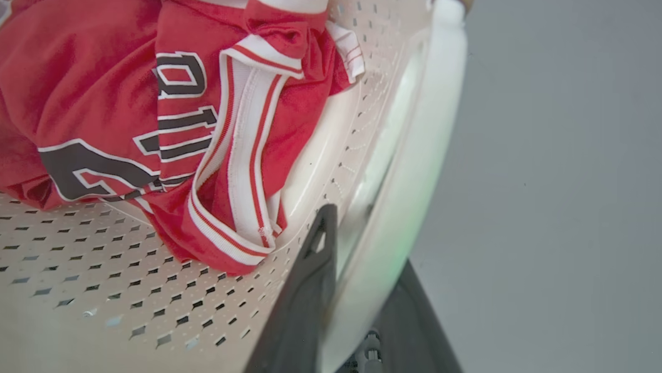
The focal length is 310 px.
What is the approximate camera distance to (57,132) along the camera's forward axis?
20.0 cm

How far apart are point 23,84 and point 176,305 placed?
0.552ft

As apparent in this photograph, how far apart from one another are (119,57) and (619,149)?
550mm

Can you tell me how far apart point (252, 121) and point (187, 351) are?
150 millimetres

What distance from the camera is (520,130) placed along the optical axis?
15.55 inches

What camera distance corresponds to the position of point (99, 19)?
0.658 feet

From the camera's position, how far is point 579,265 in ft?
1.245

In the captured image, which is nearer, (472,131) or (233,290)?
(233,290)

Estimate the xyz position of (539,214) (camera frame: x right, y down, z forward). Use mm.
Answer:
(268, 36, 381)

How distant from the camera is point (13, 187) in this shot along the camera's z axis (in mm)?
212

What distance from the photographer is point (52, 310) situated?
17.3 centimetres

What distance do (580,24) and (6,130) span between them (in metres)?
0.591

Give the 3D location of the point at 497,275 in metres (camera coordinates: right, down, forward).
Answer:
(0.216, 0.115, 0.386)

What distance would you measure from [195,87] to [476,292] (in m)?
0.388

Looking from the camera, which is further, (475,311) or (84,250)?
(475,311)

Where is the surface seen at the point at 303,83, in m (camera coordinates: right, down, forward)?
(-0.020, -0.077, 0.234)

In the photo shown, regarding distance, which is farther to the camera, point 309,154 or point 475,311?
point 475,311

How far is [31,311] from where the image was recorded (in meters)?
0.167

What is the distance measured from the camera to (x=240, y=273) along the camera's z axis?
22.1cm

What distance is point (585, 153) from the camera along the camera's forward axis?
0.386 m

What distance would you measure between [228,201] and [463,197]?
0.929ft
